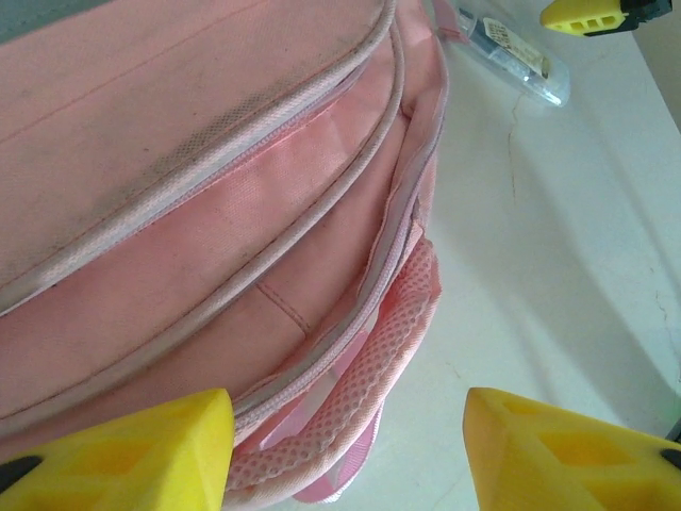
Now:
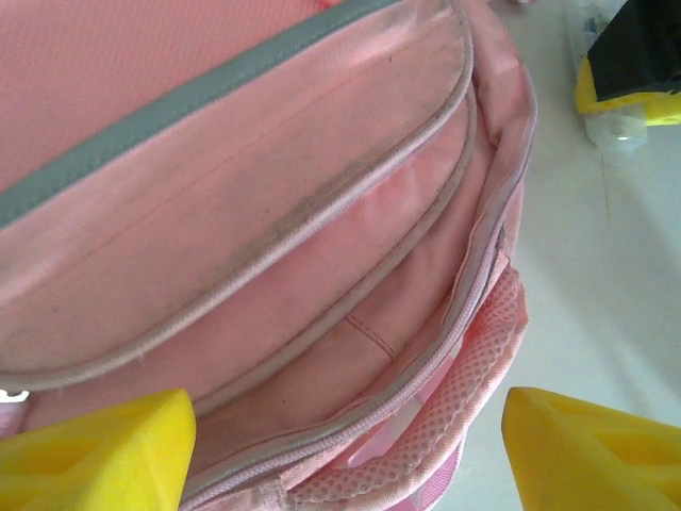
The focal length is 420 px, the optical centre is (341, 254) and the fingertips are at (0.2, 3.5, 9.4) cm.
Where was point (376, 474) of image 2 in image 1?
[287, 455]
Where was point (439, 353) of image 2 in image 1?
[355, 325]
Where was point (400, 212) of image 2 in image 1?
[318, 166]
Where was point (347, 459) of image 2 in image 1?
[258, 442]
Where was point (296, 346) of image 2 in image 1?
[196, 318]
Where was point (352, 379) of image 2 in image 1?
[264, 355]
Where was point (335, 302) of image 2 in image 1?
[242, 267]
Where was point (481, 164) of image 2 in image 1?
[397, 132]
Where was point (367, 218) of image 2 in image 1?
[279, 172]
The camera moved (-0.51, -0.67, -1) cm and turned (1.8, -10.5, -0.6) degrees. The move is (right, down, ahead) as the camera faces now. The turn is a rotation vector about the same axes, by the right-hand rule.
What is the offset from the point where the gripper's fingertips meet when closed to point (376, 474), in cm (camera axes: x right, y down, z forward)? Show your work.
Same point in image 1: (287, 455)
Lens distortion: small
Without the rotation = (287, 455) rotated by (-1.8, 10.5, 0.6) degrees = (362, 470)
Shift in x = 362 - 376 = -14 px
Pixels from centre = 362 - 341 = 21 px
Depth = (focal length × move right - pixels from centre × move ahead) / shift = (420 × (-0.51) - 21 × (-1)) / (-14) = (-214.2 - (-21)) / (-14) = -193.2 / (-14) = 13.8 cm
Right of the camera = (x - centre x) × depth / focal length = (376 - 341) × 13.8 / 420 = 1.1 cm
Down from the camera = (y - centre y) × depth / focal length = (474 - 254) × 13.8 / 420 = 7.2 cm
From the fingertips = (right, down, depth) - fingertips = (1.1, 7.2, 13.8) - (0.2, 3.5, 9.4) = (0.9, 3.7, 4.4) cm
Between the fingers? no
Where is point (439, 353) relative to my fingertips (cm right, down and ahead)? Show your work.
Same point in image 1: (355, 325)
Lens distortion: small
Without the rotation = (355, 325) rotated by (-1.8, 10.5, 0.6) degrees = (433, 341)
Shift in y = 341 - 353 = -12 px
Pixels from centre = 341 - 254 = 87 px
Depth = (focal length × move down - pixels from centre × move ahead) / shift = (420 × (-0.67) - 87 × (-1)) / (-12) = (-281.4 - (-87)) / (-12) = -194.4 / (-12) = 16.2 cm
Right of the camera = (x - centre x) × depth / focal length = (439 - 341) × 16.2 / 420 = 3.8 cm
Down from the camera = (y - centre y) × depth / focal length = (353 - 254) × 16.2 / 420 = 3.8 cm
From the fingertips = (right, down, depth) - fingertips = (3.8, 3.8, 16.2) - (0.2, 3.5, 9.4) = (3.6, 0.3, 6.8) cm
Between the fingers? no
